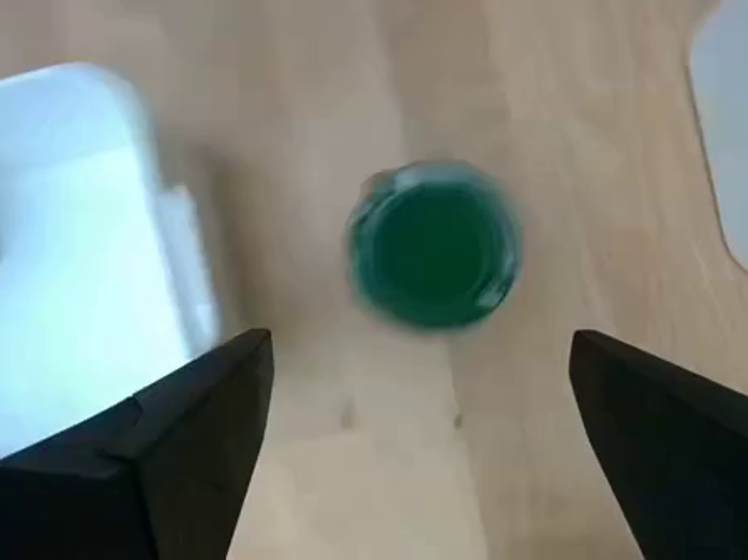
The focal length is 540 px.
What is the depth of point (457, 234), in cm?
13.8
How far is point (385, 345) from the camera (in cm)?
24.7
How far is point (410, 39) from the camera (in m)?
0.24
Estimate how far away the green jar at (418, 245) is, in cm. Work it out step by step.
True span ~ 4.4 cm
Endpoints: (348, 245), (519, 245)
Span in the image = 519 - 348 = 171 px
Distance = focal length * true span / span in the image = 540 * 4.4 / 171 = 13.9 cm
